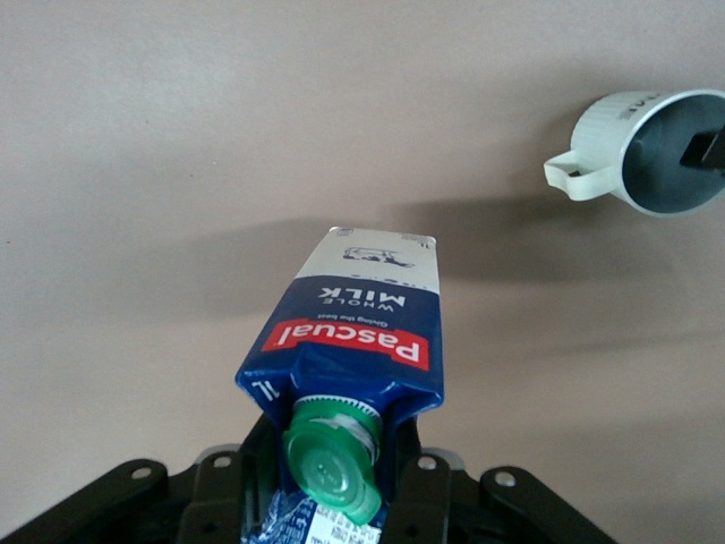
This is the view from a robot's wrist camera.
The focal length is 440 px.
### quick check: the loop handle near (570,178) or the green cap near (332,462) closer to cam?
The green cap

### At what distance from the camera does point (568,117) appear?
Around 0.368 metres

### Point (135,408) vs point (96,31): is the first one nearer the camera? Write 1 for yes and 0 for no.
0

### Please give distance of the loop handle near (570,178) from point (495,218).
Around 0.097 metres

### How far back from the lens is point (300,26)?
Around 0.351 metres

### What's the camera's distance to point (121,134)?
Around 0.392 metres

